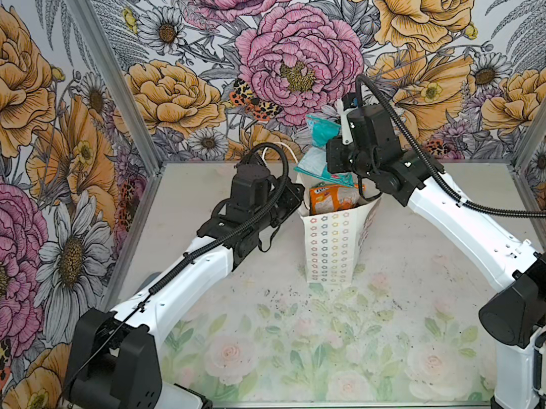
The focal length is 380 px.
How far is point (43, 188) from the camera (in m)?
0.779
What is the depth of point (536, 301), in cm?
49.0
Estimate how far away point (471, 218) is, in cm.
53.1
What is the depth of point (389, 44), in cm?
97.1
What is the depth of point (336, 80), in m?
1.049
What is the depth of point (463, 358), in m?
0.854
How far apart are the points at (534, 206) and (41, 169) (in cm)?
129.4
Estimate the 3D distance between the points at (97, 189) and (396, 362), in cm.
83.8
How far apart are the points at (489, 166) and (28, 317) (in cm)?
125.8
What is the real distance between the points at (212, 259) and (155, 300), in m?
0.101
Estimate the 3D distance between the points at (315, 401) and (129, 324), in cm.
50.1
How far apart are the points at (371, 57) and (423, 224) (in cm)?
48.5
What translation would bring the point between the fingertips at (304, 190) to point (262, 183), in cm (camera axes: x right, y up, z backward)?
-6.0, 0.8, 19.8
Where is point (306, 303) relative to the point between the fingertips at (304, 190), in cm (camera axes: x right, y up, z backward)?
0.0, -27.5, -9.4
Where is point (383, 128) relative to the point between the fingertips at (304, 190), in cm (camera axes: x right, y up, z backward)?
13.6, 9.3, 24.4
